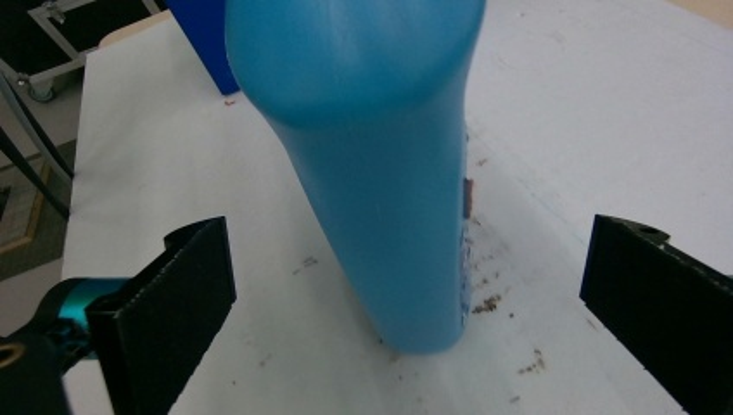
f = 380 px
Is it the case that the worktop @ (560, 104) lies farther from the camera than the spot at pixel (365, 362)? (yes/no)
Answer:
yes
Is it the case that the spot at pixel (113, 197) lies farther from the camera than the spot at pixel (408, 350)? (yes/no)
Answer:
yes
Is it the case that the spot at pixel (699, 372) lies farther from the camera than the spot at pixel (170, 89)? (yes/no)
Answer:
no
Is it the case that the spot at pixel (173, 142) lies farther from the camera than the spot at pixel (44, 253)? (yes/no)
Answer:
no
Distance from the spot at pixel (173, 142) to the worktop @ (560, 104)?
Answer:
30.4 centimetres
